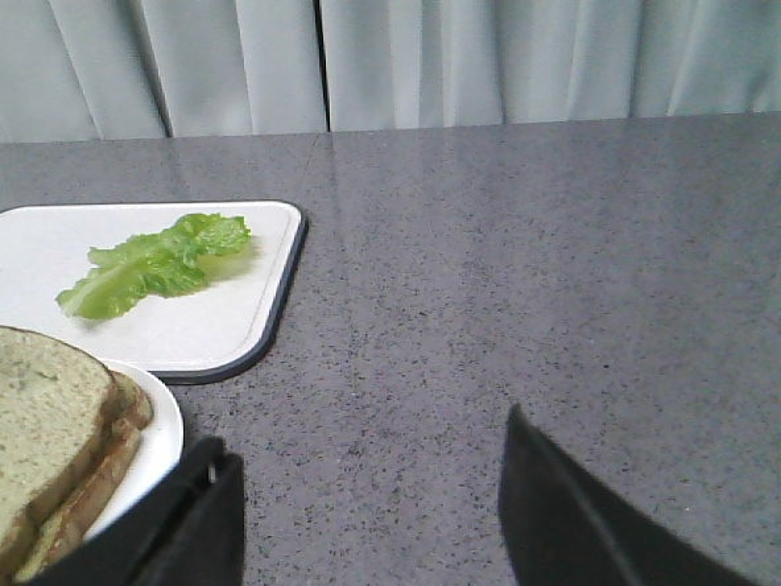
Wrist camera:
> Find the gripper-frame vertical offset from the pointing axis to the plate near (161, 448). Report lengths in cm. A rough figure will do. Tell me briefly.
Move 13 centimetres down.
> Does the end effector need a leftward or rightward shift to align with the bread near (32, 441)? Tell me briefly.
Hmm, left.
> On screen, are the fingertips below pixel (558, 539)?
No.
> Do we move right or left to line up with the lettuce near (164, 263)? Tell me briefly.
Easy: left.
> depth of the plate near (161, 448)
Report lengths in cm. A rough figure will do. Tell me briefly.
The camera is 36 centimetres from the plate near (161, 448).
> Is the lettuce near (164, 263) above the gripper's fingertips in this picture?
Yes.
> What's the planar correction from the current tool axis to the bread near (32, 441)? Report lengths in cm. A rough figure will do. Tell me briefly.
Shift 16 centimetres left and 11 centimetres down.
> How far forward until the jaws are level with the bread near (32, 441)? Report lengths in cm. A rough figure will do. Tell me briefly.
18 centimetres forward.
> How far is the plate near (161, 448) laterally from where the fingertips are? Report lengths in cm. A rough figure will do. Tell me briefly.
Just about 11 centimetres left.
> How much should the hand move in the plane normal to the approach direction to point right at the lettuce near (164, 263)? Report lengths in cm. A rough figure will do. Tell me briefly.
Move 15 centimetres left and 8 centimetres down.
